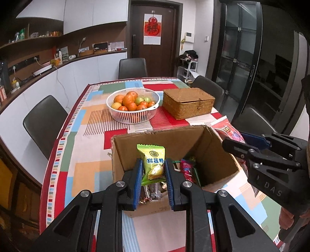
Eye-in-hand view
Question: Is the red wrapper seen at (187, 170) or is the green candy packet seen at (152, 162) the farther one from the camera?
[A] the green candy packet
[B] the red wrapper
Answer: B

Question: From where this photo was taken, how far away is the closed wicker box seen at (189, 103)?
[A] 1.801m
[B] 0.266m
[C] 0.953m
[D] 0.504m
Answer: D

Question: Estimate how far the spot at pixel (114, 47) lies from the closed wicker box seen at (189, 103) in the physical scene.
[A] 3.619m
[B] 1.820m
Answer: B

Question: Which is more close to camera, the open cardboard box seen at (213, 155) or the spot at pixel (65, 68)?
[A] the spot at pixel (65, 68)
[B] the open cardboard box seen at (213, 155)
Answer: B

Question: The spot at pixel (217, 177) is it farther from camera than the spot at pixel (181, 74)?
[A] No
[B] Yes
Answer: A

